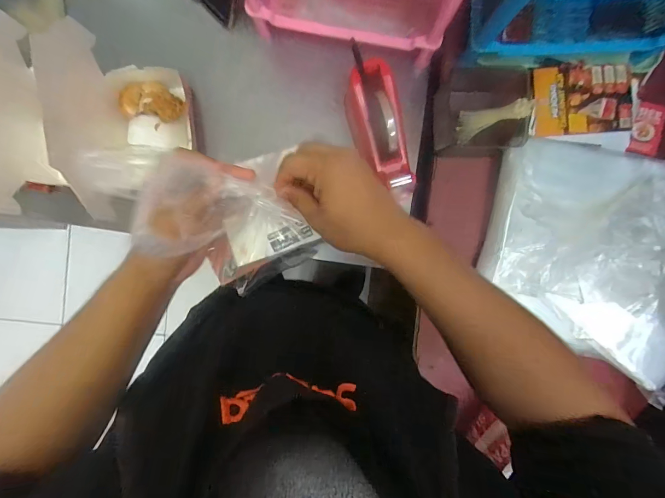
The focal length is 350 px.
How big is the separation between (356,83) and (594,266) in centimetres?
41.9

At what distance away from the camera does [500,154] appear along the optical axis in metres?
0.542

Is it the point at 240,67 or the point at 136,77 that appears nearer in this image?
the point at 136,77

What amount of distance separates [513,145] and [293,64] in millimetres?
371

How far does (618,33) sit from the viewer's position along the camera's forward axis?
53.0 cm

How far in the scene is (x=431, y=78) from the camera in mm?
584

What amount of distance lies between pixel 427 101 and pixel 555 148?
217 millimetres

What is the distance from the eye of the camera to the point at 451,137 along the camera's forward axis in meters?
0.546

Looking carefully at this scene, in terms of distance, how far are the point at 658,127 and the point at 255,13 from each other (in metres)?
0.635

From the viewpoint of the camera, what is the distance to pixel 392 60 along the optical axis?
59.6 centimetres

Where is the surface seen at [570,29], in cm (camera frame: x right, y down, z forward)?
(37.1, -34.3, 54.0)

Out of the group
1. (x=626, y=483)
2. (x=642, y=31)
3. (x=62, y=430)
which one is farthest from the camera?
(x=642, y=31)

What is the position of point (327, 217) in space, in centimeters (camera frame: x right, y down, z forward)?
(-0.4, -2.7, 29.6)

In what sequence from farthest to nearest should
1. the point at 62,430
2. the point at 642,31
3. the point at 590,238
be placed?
the point at 642,31 → the point at 590,238 → the point at 62,430

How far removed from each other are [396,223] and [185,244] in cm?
17.0

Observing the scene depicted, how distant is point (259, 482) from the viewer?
19.4cm

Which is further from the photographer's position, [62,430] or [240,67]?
[240,67]

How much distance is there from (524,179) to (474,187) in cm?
7.8

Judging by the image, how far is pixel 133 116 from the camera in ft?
1.804

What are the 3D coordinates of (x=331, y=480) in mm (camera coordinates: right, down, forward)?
(0, 138, 206)

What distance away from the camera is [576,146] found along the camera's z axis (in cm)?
54.4

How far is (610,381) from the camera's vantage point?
1.788 ft

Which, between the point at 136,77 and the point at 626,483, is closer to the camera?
the point at 626,483
